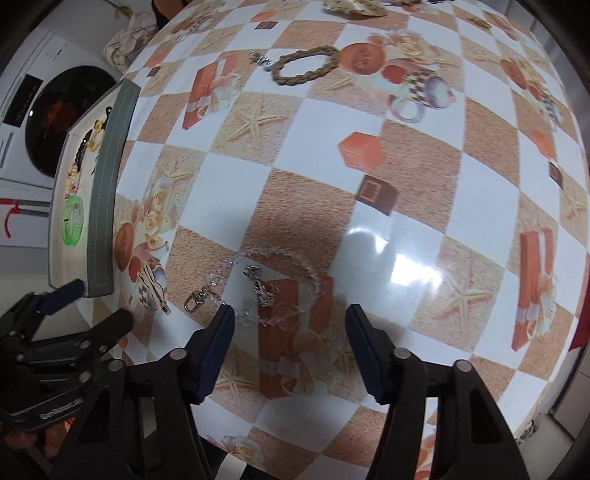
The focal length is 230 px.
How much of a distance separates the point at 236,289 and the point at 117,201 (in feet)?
0.629

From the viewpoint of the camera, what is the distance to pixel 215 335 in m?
0.087

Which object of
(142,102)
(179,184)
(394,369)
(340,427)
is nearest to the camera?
(394,369)

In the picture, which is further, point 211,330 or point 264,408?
point 264,408

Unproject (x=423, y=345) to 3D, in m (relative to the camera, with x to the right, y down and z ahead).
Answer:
(0.091, 0.063, 0.124)

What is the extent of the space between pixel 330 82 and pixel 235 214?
13.4 cm

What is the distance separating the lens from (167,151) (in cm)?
18.5

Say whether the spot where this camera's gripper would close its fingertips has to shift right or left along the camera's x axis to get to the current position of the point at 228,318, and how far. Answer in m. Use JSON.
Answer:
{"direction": "left", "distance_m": 0.030}

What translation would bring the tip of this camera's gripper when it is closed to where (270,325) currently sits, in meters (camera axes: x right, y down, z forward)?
(-0.014, 0.014, 0.023)

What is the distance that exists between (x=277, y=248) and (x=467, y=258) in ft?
0.435

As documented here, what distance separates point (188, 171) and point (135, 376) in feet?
0.550

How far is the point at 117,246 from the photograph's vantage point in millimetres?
202

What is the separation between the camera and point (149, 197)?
0.188m

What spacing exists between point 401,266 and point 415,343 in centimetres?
5.4

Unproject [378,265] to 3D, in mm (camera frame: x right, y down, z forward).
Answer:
(57, 8, 135)

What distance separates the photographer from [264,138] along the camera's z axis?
0.518ft

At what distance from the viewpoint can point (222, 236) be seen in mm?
164

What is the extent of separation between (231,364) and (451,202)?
20.1 cm

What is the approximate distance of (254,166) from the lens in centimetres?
15.9

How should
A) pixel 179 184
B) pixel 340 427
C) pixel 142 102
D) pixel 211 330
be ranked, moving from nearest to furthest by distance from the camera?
1. pixel 211 330
2. pixel 340 427
3. pixel 179 184
4. pixel 142 102

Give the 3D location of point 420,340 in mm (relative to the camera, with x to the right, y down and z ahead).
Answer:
(88, 59, 125)

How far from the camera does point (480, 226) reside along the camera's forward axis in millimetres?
115

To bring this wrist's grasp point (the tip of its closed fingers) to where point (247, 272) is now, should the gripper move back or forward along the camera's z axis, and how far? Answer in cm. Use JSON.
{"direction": "forward", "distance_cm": 2.8}

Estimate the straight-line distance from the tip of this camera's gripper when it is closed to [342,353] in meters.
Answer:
0.048

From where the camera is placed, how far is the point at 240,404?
15.6 centimetres

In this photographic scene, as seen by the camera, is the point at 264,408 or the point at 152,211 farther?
the point at 152,211

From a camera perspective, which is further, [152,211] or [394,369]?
[152,211]
